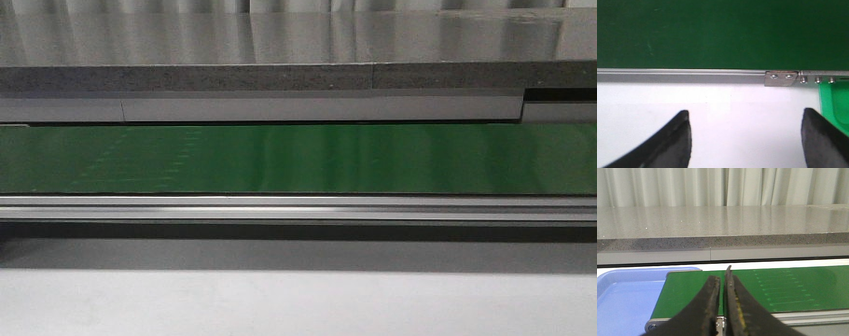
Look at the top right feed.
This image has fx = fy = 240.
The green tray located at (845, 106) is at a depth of 0.298 m.
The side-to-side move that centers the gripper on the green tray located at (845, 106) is 0.118 m right.
